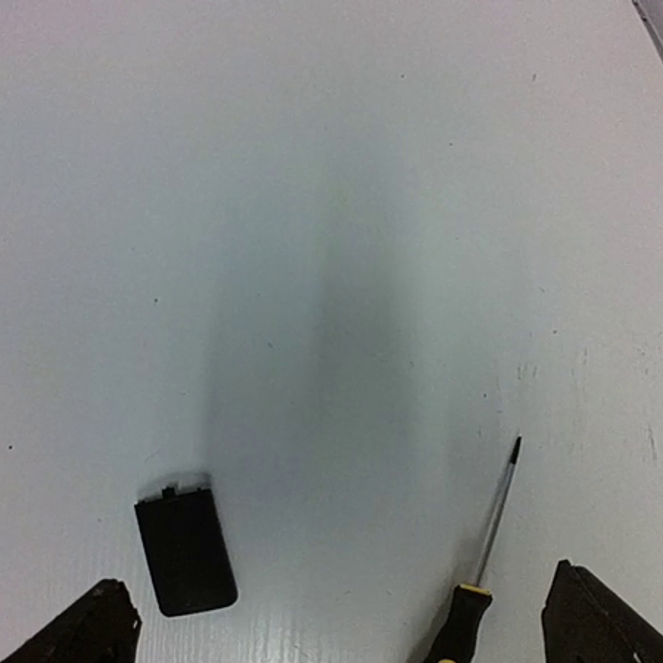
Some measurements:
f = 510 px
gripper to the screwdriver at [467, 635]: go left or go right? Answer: right
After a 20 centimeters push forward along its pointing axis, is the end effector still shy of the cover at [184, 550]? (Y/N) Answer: N
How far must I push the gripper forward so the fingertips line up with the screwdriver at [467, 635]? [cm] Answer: 5.9
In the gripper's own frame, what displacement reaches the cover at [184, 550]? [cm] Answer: 6.9 to the left, then 8.8 down, then 9.2 forward
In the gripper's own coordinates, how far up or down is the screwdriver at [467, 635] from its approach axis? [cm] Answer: 11.0 down
